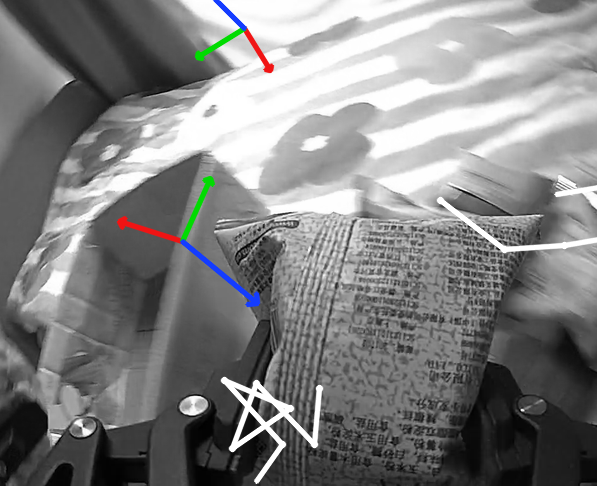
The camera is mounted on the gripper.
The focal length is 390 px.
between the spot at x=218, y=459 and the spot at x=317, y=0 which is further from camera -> the spot at x=317, y=0
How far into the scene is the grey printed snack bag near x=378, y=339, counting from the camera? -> roughly 8.3 centimeters
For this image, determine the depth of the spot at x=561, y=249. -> roughly 22.7 centimeters
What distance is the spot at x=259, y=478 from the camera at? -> roughly 8.5 centimeters
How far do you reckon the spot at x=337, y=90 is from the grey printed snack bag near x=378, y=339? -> roughly 86.2 centimeters
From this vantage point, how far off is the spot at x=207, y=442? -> roughly 7.5 centimeters
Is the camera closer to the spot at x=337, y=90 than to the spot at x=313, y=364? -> no
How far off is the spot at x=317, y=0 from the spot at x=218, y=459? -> roughly 147.8 centimeters
